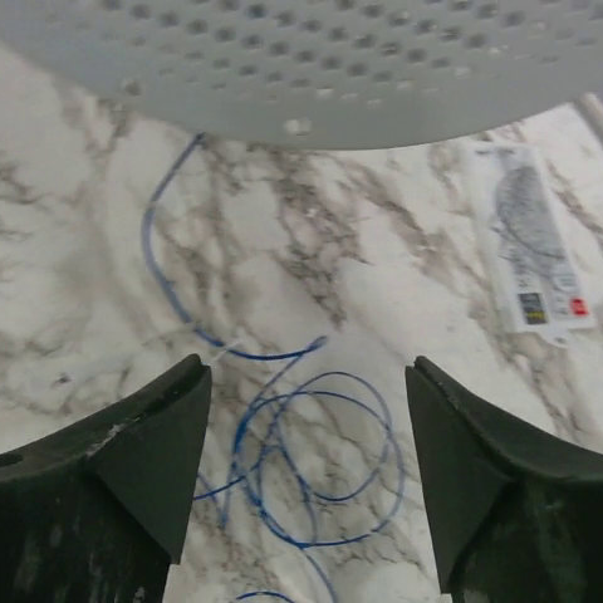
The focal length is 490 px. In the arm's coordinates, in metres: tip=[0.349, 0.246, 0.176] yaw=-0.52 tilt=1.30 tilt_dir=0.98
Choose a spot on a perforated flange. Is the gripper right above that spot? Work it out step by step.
Perforated flange: pixel (328, 74)
Where the gripper would land: (253, 447)
Error right in the picture: about -0.015 m (as if seen from straight overhead; perspective puts the point's pixel right of the landing spot)
Error up in the picture: about 0.027 m
Picture right, in the arm's axes = (cos(yaw), sin(yaw)) = (cos(-0.52), sin(-0.52)) = (0.868, -0.497)
Picture up, in the arm's axes = (-sin(yaw), cos(yaw)) = (0.497, 0.868)
Move = error right * picture right + error up * picture up = -0.015 * (0.868, -0.497) + 0.027 * (0.497, 0.868) = (0.000, 0.031) m
Target = tip + move = (0.349, 0.246) + (0.000, 0.031) = (0.349, 0.277) m
Length of the move = sqrt(0.000^2 + 0.031^2) = 0.031 m
Lined up (within 0.02 m)? 0.031 >= 0.02, so no
